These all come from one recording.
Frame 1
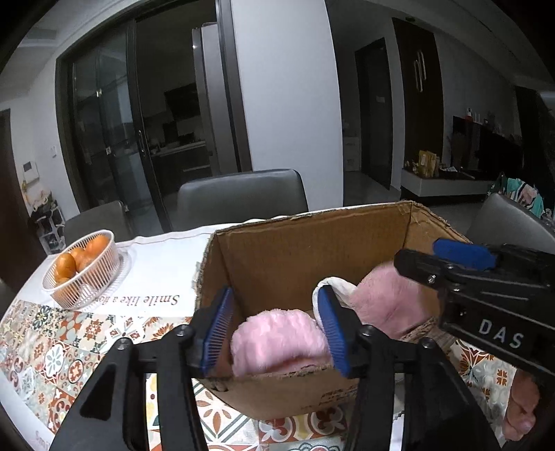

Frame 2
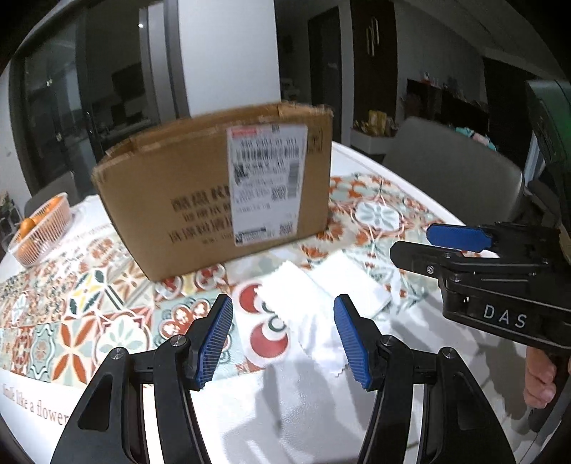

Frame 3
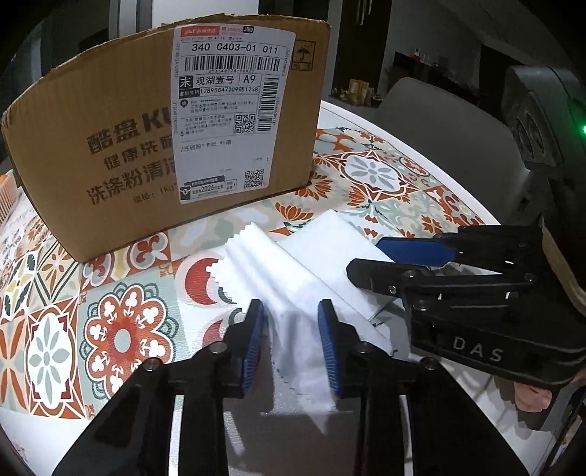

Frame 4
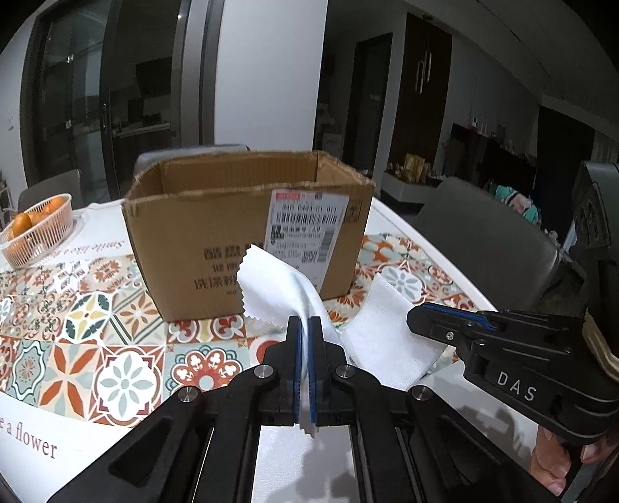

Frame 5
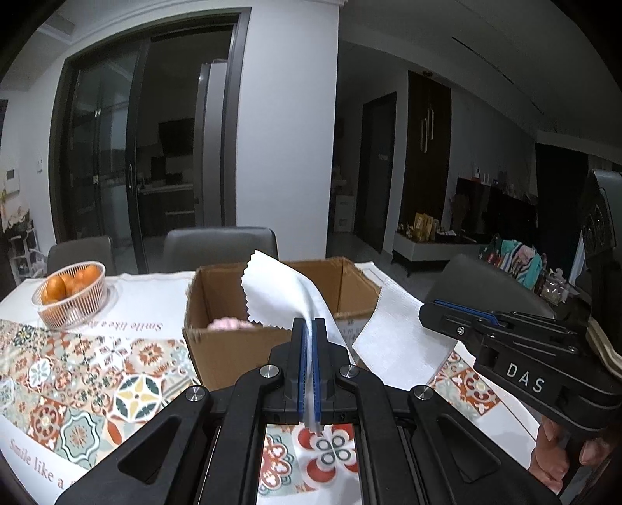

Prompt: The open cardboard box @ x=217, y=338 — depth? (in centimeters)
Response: 20.8cm

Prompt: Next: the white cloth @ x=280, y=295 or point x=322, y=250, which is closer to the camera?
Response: the white cloth @ x=280, y=295

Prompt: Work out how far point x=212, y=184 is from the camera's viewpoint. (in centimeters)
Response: 141.7cm

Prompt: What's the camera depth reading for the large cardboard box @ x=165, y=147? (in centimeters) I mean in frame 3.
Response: 11.4cm

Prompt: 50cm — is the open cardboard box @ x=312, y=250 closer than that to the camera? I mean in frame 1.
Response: yes

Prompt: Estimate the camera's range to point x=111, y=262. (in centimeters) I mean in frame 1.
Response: 39.4cm

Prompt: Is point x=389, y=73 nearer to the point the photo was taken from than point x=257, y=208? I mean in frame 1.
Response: no

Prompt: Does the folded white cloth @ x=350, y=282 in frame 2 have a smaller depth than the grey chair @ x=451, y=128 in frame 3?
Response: yes

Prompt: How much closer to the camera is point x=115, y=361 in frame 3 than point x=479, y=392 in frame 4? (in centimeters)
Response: 9.9cm

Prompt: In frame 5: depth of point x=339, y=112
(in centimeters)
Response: 323.0cm

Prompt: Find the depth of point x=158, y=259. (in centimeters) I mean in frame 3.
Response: 14.6cm

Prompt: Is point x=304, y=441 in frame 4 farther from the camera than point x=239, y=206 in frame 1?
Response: no

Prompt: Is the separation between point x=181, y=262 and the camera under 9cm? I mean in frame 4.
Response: no

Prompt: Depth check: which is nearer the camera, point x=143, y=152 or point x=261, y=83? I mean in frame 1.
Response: point x=261, y=83

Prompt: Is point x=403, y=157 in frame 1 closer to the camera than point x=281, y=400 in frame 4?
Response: no

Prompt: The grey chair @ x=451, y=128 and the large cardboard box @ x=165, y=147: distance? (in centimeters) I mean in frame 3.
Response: 44.4cm

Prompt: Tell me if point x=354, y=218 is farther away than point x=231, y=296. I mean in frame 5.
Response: yes

